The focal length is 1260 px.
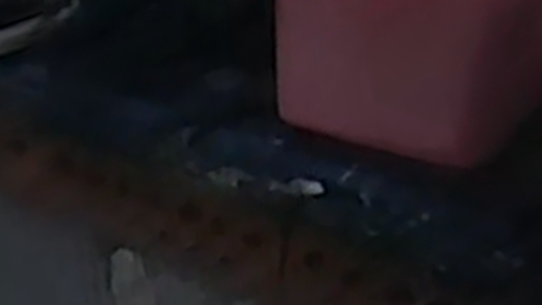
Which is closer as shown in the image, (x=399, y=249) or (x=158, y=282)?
(x=399, y=249)

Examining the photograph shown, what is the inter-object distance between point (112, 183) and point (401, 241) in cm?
26.4

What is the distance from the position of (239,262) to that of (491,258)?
0.219 m

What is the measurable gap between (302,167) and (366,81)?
0.253 feet

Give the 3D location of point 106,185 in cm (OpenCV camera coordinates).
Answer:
(-12.3, 2.5, 94.2)

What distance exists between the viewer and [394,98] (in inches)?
29.81

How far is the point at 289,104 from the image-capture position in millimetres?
810

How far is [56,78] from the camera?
36.37 inches

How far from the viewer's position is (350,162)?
783 millimetres

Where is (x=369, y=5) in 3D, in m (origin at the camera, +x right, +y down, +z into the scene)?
(0.057, -0.085, 0.730)

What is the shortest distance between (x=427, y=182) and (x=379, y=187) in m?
0.033

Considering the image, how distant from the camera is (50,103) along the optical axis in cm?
93.9

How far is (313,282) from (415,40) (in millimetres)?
205

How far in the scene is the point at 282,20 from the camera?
2.573 feet

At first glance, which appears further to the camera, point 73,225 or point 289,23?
point 73,225

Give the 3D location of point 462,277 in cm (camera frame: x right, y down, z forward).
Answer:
(11.3, 7.4, 75.4)

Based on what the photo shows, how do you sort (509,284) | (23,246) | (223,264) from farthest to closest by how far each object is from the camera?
1. (23,246)
2. (223,264)
3. (509,284)

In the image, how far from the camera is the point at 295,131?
80.8 centimetres

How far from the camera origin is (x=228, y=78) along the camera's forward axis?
0.867 metres

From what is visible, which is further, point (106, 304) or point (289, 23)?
point (106, 304)

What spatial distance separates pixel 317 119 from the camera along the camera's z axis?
79.3 cm

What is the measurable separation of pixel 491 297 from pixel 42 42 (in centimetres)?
38.3

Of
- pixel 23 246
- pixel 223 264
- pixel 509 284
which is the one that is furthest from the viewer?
pixel 23 246
